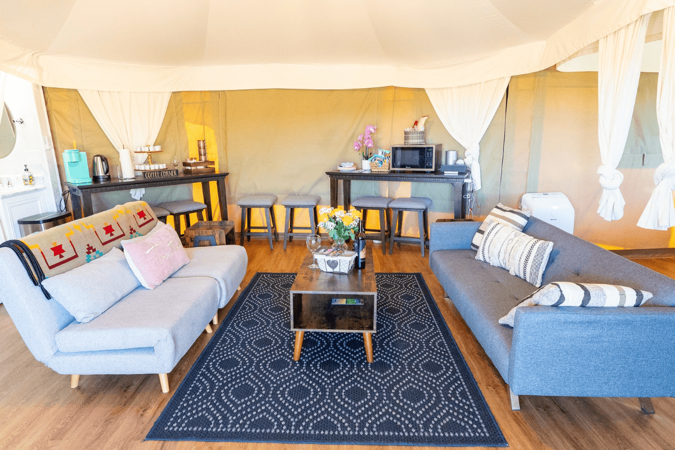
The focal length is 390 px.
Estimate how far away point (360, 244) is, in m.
2.756
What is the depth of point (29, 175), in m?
3.945
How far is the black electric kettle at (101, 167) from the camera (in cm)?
421.9
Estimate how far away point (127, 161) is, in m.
4.445
